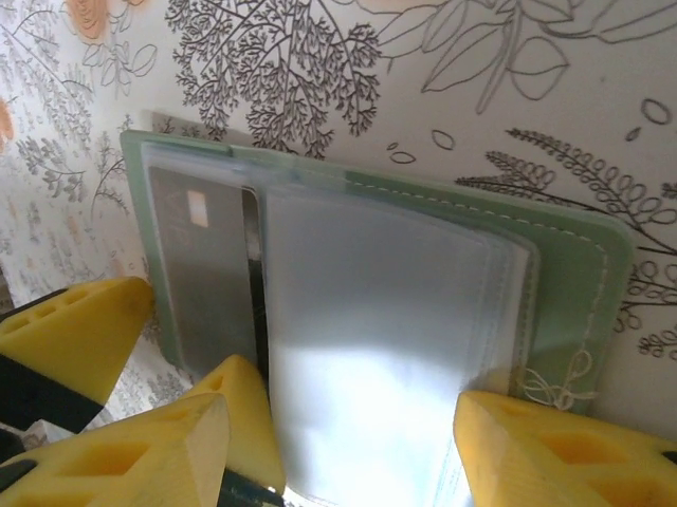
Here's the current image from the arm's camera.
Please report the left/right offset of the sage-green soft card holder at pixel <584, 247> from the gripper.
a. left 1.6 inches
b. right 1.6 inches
b

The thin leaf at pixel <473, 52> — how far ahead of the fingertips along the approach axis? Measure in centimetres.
1.4 centimetres

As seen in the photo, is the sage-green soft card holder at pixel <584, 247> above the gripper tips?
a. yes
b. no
a

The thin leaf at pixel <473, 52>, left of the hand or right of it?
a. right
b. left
a

